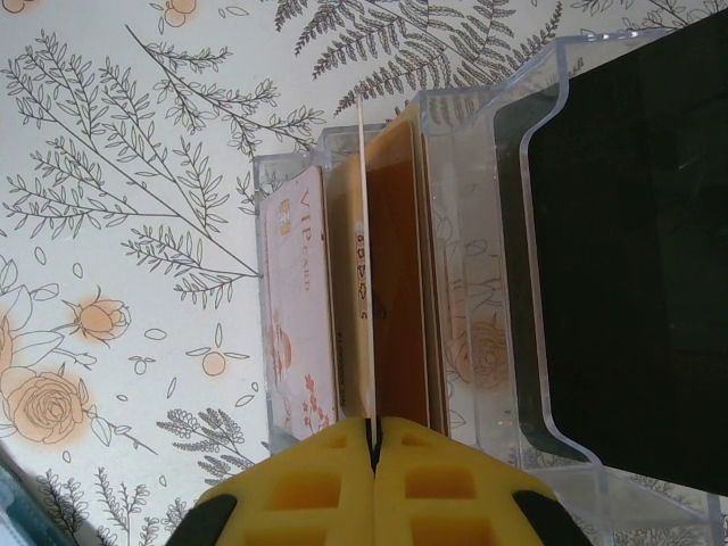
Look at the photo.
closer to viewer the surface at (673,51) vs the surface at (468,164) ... the surface at (673,51)
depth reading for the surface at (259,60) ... 184 millimeters
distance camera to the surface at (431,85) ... 188 millimeters
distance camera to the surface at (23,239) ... 173 millimeters
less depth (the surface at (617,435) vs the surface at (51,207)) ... the surface at (617,435)
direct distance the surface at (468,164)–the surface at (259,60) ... 97 millimeters
